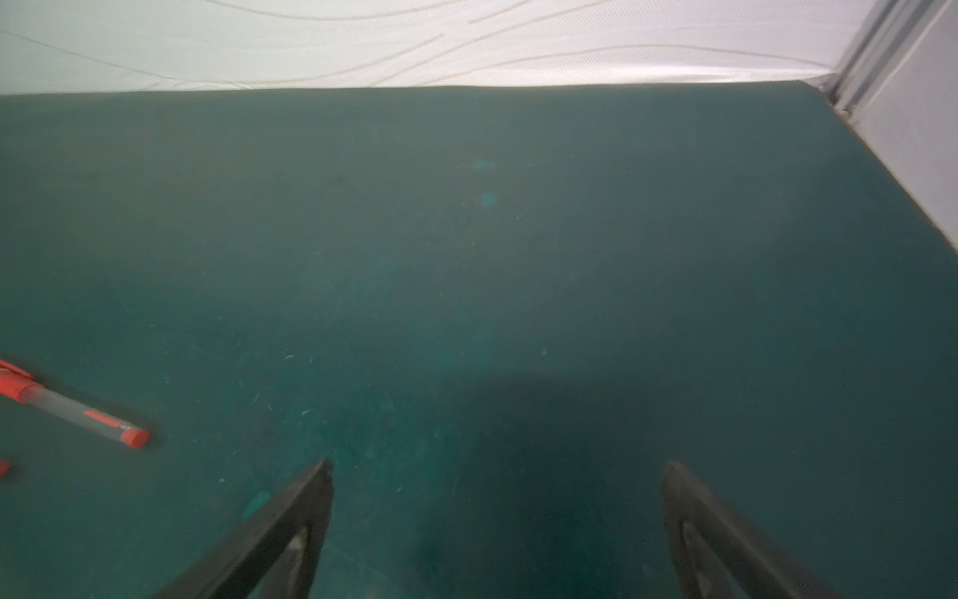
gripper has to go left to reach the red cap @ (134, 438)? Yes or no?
Yes.

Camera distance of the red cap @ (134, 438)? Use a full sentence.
The distance from the camera to the red cap @ (134, 438) comes out to 0.178 meters.

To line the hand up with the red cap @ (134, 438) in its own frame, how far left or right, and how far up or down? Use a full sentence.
The in-plane displacement from the gripper axis to the red cap @ (134, 438) amounts to 0.189 meters left and 0.056 meters down.

